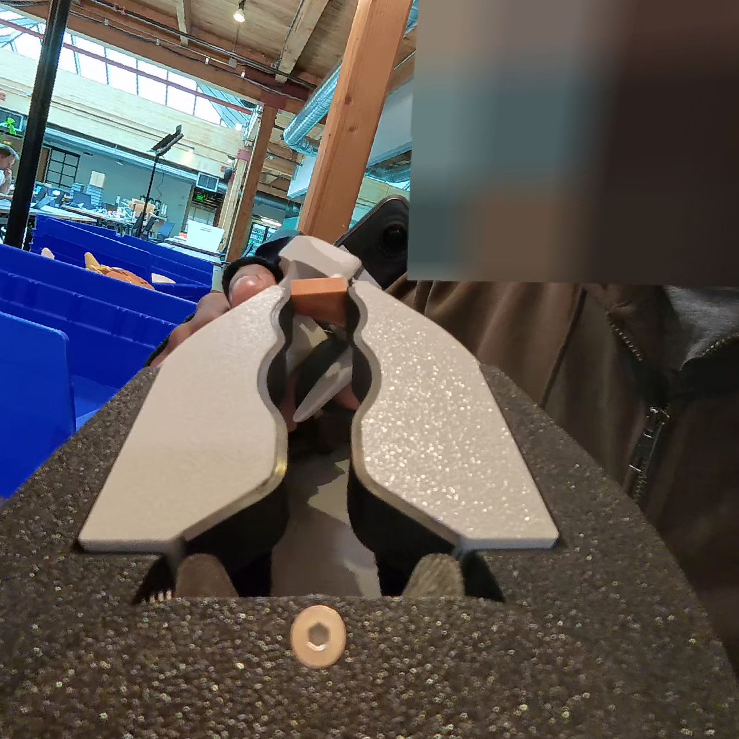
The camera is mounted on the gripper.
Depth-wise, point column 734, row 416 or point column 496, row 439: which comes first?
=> Point column 496, row 439
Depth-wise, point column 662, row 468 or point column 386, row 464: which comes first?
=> Point column 386, row 464
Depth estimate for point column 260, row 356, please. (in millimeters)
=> 96 mm
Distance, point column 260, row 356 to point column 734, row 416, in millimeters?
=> 233 mm
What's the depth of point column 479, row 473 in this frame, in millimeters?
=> 76 mm
